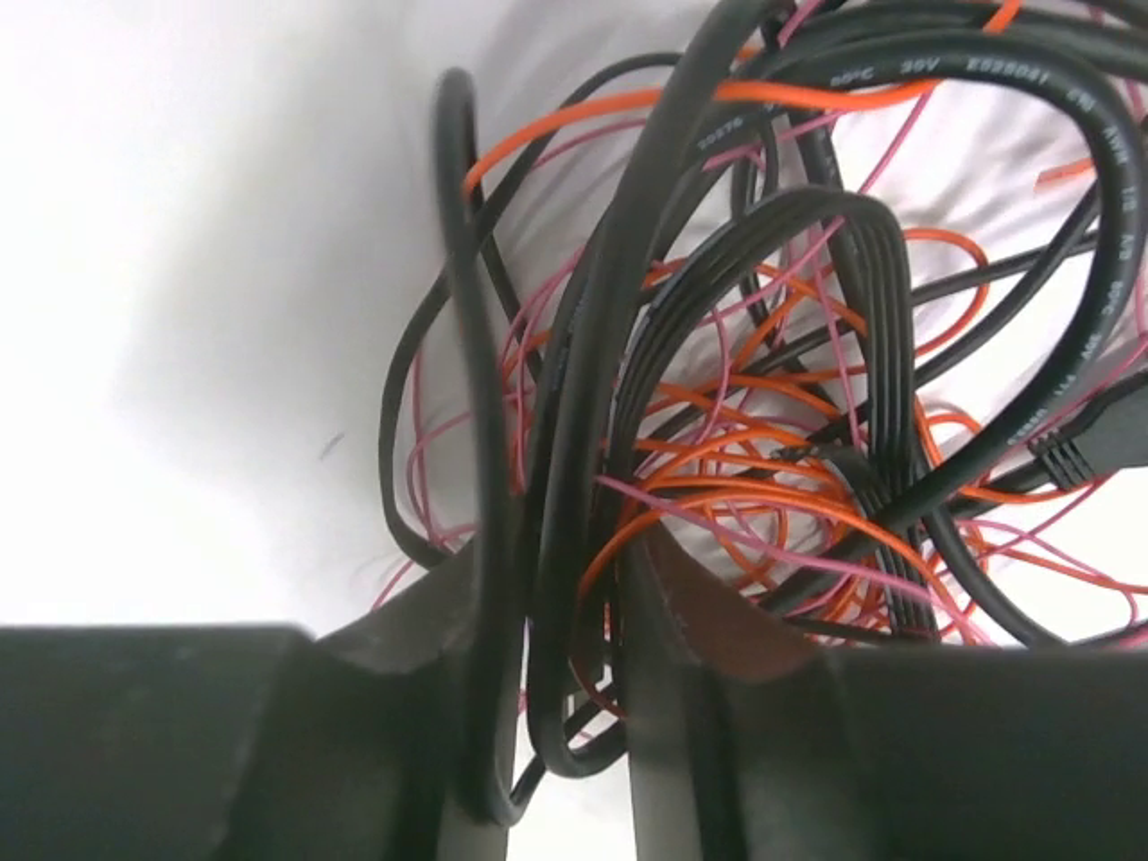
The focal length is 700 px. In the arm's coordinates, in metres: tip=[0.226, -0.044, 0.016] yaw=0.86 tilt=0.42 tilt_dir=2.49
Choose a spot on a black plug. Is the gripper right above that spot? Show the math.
Black plug: at (1102, 440)
Going straight down, the gripper lands at: (570, 514)
Offset right in the picture: about 0.115 m
Offset up in the picture: about 0.013 m
Picture right, in the arm's axes = (cos(yaw), sin(yaw)) = (cos(0.86), sin(0.86)) = (0.652, 0.758)
Picture up, in the arm's axes = (-sin(yaw), cos(yaw)) = (-0.758, 0.652)
Move = offset right * picture right + offset up * picture up = 0.115 * (0.652, 0.758) + 0.013 * (-0.758, 0.652) = (0.065, 0.096) m
New position = tip + move = (0.226, -0.044) + (0.065, 0.096) = (0.291, 0.052) m
Distance to move = sqrt(0.065^2 + 0.096^2) = 0.116 m
Lined up (within 0.02 m)? 0.116 >= 0.02, so no
